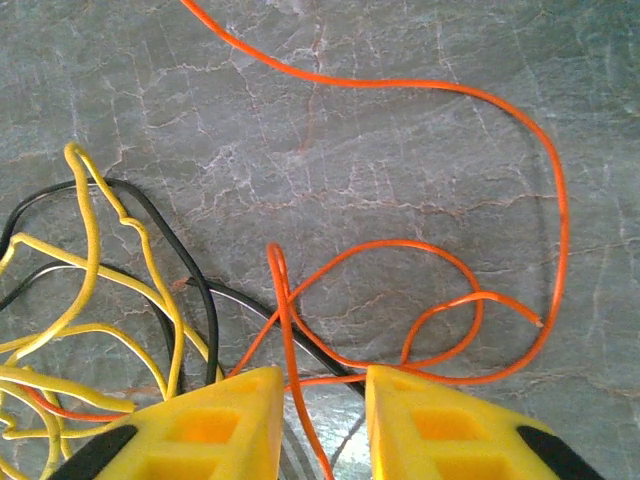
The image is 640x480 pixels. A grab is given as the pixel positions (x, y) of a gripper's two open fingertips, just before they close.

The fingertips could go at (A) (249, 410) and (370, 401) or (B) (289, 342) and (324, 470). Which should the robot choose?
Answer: A

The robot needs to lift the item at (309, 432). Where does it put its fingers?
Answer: [[251, 422], [376, 422]]

